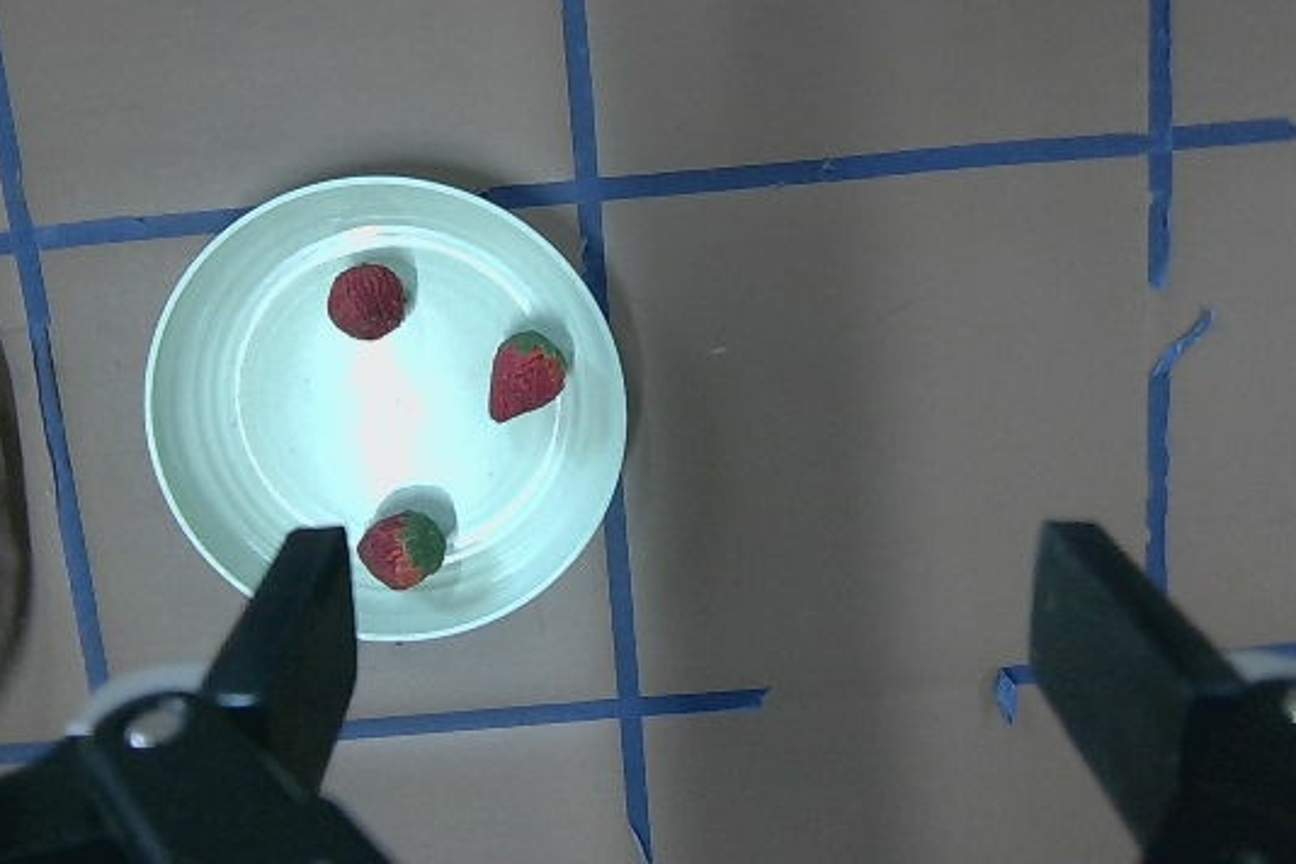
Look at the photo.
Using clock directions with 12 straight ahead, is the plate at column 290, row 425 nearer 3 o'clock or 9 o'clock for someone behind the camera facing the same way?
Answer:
9 o'clock
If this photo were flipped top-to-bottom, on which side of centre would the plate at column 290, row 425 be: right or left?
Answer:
left
